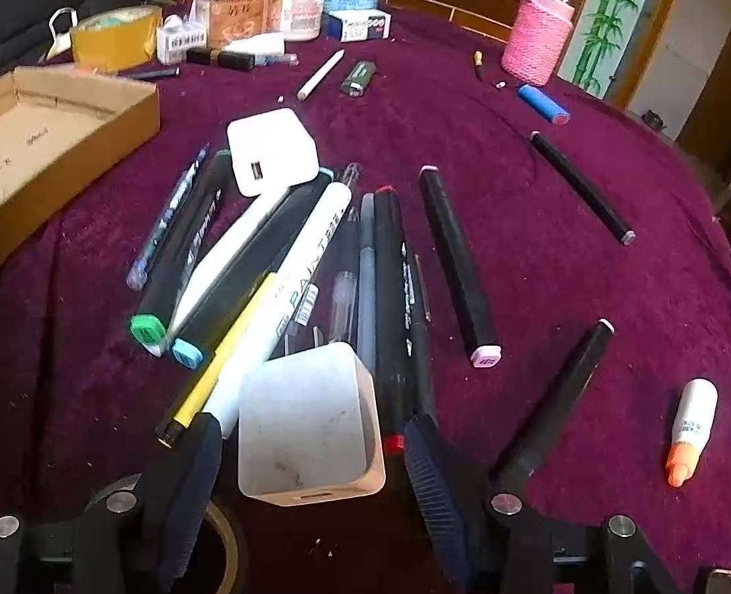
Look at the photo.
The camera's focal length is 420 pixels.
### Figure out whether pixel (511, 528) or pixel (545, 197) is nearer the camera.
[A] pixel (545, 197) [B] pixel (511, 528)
[B]

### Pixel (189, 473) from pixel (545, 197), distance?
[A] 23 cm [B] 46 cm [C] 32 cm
[C]

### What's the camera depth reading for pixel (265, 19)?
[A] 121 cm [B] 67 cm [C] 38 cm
[C]

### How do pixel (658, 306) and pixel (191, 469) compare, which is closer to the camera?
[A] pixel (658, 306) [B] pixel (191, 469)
[B]

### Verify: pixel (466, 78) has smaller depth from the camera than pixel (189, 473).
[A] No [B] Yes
[A]

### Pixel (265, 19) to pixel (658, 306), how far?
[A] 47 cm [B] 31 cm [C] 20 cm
[A]

